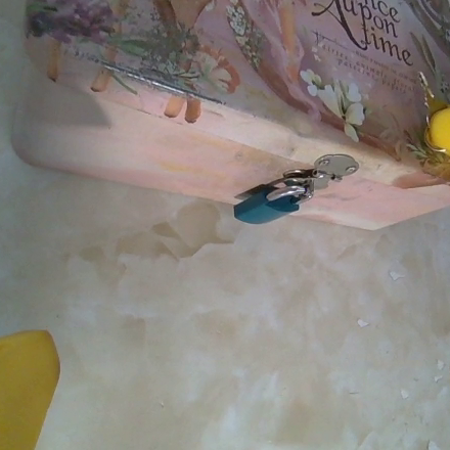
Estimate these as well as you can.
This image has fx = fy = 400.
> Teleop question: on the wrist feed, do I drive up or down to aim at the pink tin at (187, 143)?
up
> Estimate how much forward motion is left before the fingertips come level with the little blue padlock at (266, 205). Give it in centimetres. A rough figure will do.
11 cm
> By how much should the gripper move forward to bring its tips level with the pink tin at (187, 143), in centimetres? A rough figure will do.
8 cm
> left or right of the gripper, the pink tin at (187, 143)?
left
